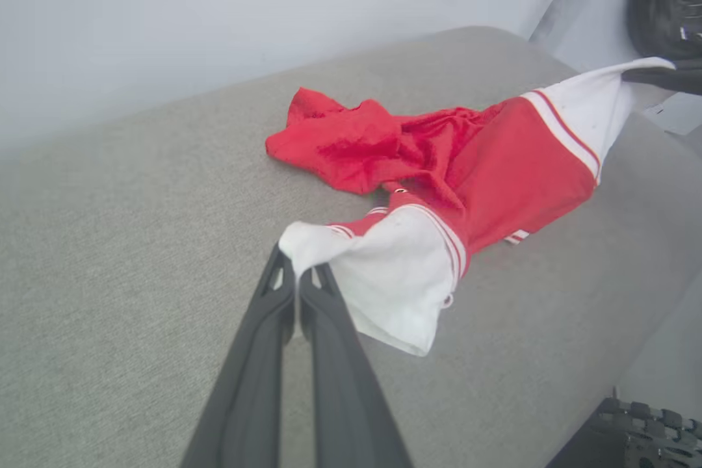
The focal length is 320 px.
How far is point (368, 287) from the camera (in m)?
0.139
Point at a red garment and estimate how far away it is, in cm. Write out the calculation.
Location: (482, 164)
Edge pixels: (313, 172), (597, 174)
Span in the image = sqrt((597 - 313)^2 + (174 - 172)^2) = 284 px
True span ≈ 26.8 cm
Depth = focal length * true span / span in the image = 320 * 26.8 / 284 = 30.2 cm
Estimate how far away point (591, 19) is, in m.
0.737
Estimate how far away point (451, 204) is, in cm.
28.2
